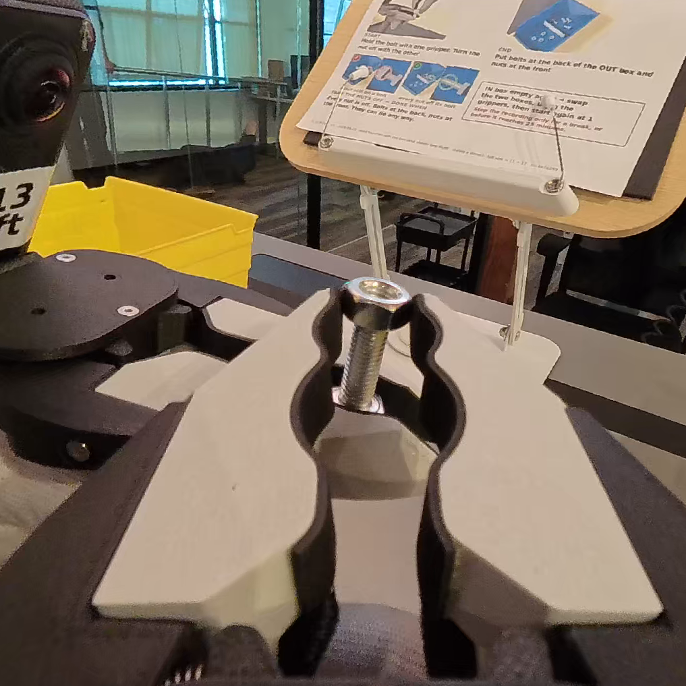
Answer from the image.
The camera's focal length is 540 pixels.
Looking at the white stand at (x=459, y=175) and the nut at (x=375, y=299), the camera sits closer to the nut.
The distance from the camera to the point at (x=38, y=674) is 58 millimetres.
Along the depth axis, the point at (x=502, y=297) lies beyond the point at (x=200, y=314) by 2756 millimetres.
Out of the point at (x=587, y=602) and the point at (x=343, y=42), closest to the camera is the point at (x=587, y=602).
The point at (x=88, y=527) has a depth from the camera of 74 millimetres.
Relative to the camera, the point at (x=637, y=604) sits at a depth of 61 millimetres.
